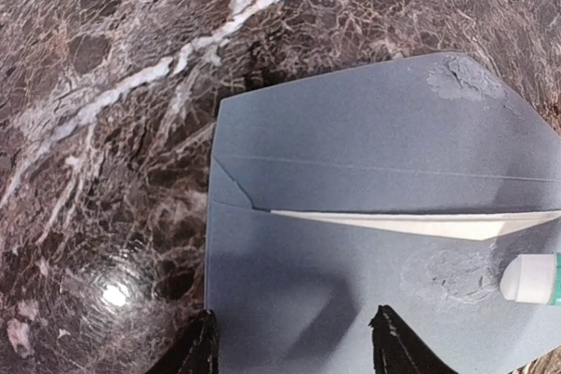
<question>Which way would a fan aimed from the grey envelope at the white cap located at column 527, row 279 push the air, right or left as seen by the camera?
1. left
2. right</question>
<answer>2. right</answer>
<question>To set a cup at the far right of the pair in the image, next to which object should it go, the grey envelope or the white cap located at column 527, row 279?
1. the grey envelope
2. the white cap</question>
<answer>2. the white cap</answer>
<question>If a printer prints this photo starting from its top edge, which of the grey envelope or the white cap located at column 527, row 279 gets printed first?
1. the white cap
2. the grey envelope</question>
<answer>2. the grey envelope</answer>
<question>If the screen darkens row by row starting at the bottom, which of the white cap located at column 527, row 279 or the grey envelope goes dark first?
1. the grey envelope
2. the white cap</question>
<answer>2. the white cap</answer>
